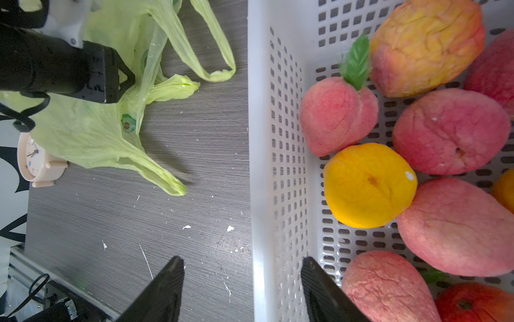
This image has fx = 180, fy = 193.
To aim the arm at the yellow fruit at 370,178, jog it 0.09 meters to the right and 0.02 meters up.
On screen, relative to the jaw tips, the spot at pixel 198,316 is lower.
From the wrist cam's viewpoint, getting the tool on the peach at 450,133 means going up.
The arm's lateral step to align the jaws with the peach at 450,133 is 0.14 meters to the right.
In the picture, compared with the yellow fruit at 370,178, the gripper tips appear lower.
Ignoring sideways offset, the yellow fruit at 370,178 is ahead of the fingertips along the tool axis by 0.06 meters.
